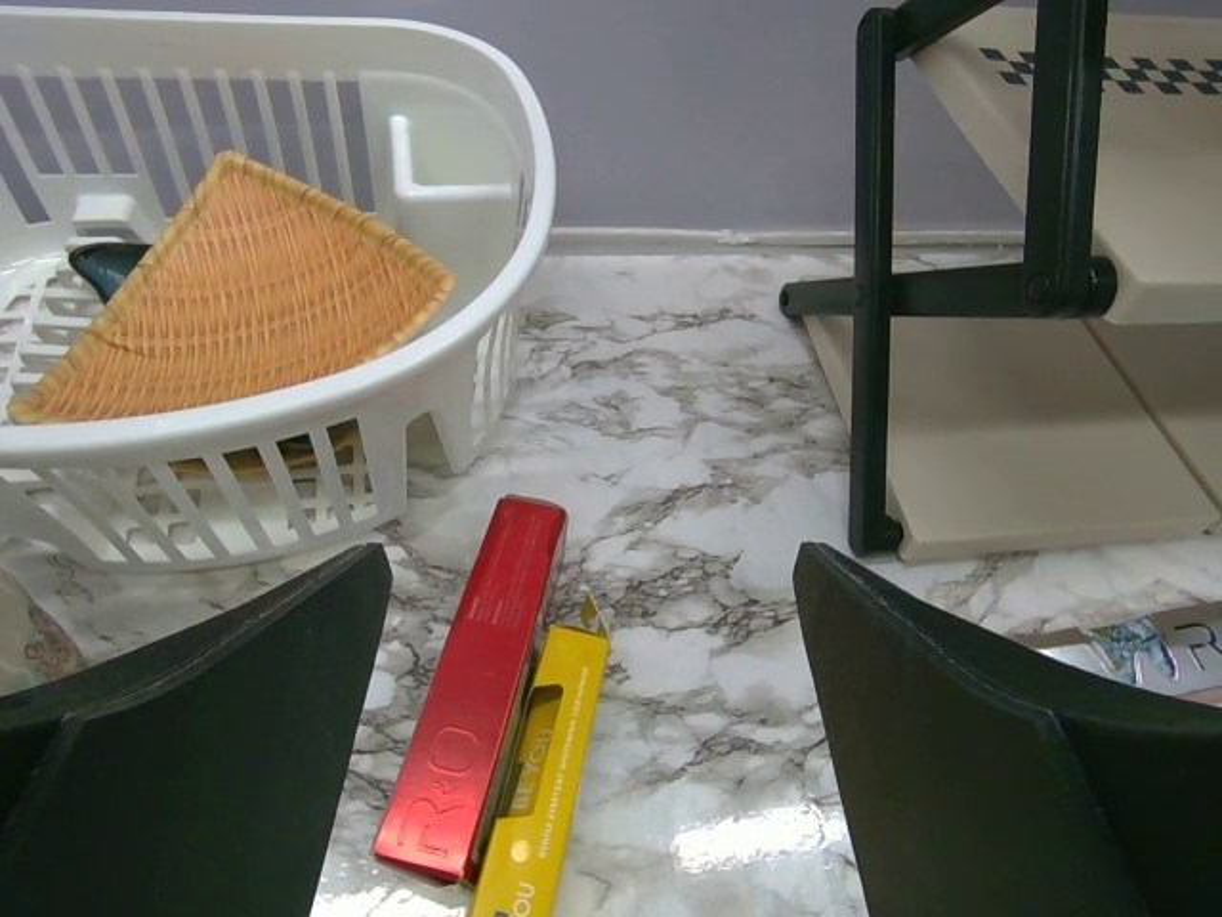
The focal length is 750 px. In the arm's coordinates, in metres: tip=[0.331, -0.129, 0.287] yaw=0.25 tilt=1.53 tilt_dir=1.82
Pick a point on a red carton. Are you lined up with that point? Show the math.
Red carton: pixel (443, 803)
Where the gripper would land if it went straight down: (540, 822)
Error right in the picture ≈ -0.043 m
Error up in the picture ≈ 0.005 m
Picture right, in the arm's axes = (cos(yaw), sin(yaw)) = (cos(0.25), sin(0.25)) = (0.969, 0.247)
Picture up, in the arm's axes = (-sin(yaw), cos(yaw)) = (-0.247, 0.969)
Move = error right × picture right + error up × picture up = -0.043 × (0.969, 0.247) + 0.005 × (-0.247, 0.969) = (-0.043, -0.006) m
New position = tip + move = (0.331, -0.129) + (-0.043, -0.006) = (0.288, -0.135) m
Length of the move = √((-0.043)² + (-0.006)²) = 0.043 m
Lined up (within 0.02 m)? 0.043 ≥ 0.02, so no
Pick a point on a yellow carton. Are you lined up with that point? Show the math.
Yellow carton: pixel (520, 879)
Where the gripper would land if it went straight down: (540, 822)
Error right in the picture ≈ -0.008 m
Error up in the picture ≈ -0.023 m
Picture right, in the arm's axes = (cos(yaw), sin(yaw)) = (cos(0.25), sin(0.25)) = (0.969, 0.247)
Picture up, in the arm's axes = (-sin(yaw), cos(yaw)) = (-0.247, 0.969)
Move = error right × picture right + error up × picture up = -0.008 × (0.969, 0.247) + (-0.023) × (-0.247, 0.969) = (-0.002, -0.024) m
New position = tip + move = (0.331, -0.129) + (-0.002, -0.024) = (0.329, -0.153) m
Length of the move = √((-0.002)² + (-0.024)²) = 0.024 m
Lined up (within 0.02 m)? 0.024 ≥ 0.02, so no
